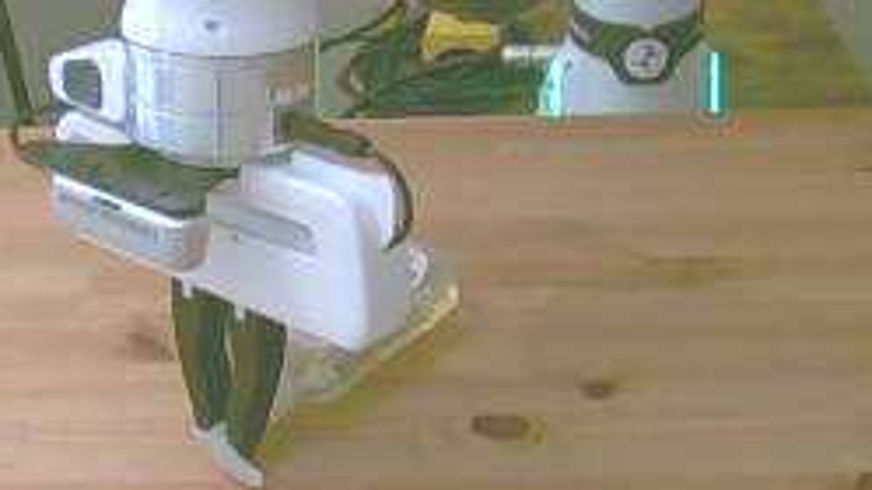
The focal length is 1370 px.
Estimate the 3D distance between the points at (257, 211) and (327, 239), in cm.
4.4
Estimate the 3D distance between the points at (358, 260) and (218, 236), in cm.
8.3
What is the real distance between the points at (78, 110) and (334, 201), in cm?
15.1
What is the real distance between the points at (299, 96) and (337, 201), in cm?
5.5
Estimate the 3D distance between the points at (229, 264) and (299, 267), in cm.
4.5
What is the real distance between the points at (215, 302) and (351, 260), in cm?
12.0
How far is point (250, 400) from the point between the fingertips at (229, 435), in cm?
3.8
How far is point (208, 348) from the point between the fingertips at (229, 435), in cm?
5.2
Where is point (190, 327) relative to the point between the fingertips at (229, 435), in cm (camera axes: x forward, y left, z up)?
-2.8, 1.5, 5.8
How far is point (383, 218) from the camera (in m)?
0.58
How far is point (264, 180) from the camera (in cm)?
59.8
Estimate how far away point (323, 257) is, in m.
0.59
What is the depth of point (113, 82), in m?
0.61
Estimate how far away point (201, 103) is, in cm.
58.0
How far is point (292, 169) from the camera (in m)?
0.59
